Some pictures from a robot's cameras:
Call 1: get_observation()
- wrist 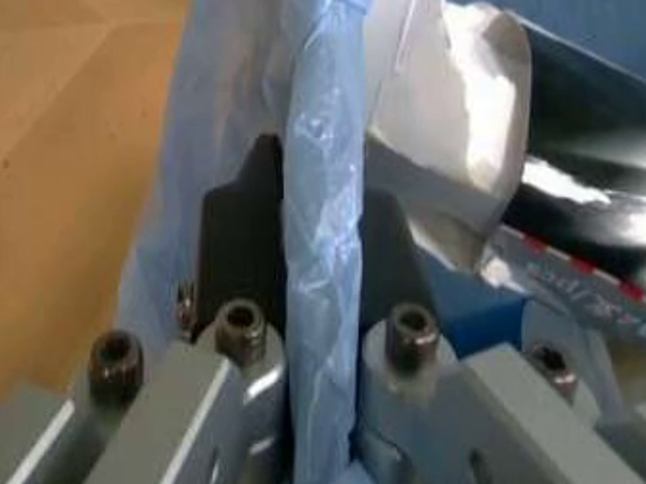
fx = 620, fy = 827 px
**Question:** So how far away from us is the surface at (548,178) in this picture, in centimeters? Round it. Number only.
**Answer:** 11

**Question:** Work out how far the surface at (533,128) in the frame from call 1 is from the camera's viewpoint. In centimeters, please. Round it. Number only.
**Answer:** 11

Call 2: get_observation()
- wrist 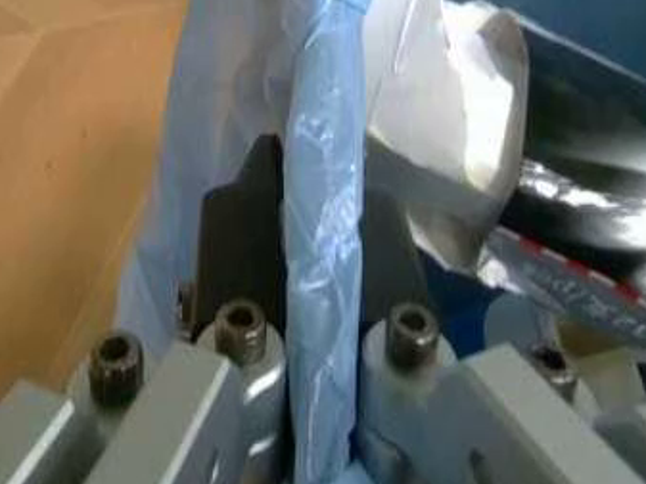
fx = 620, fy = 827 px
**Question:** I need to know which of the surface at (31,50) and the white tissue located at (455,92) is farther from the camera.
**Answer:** surface at (31,50)

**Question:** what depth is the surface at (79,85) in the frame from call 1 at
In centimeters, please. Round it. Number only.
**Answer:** 54

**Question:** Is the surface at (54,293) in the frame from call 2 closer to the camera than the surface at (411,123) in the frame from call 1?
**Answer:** No.

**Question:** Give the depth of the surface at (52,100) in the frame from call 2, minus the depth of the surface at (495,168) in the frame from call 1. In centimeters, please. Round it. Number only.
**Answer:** 38

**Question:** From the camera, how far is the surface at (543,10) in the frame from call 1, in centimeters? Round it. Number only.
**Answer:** 18

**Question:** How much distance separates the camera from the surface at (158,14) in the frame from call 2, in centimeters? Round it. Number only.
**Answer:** 55

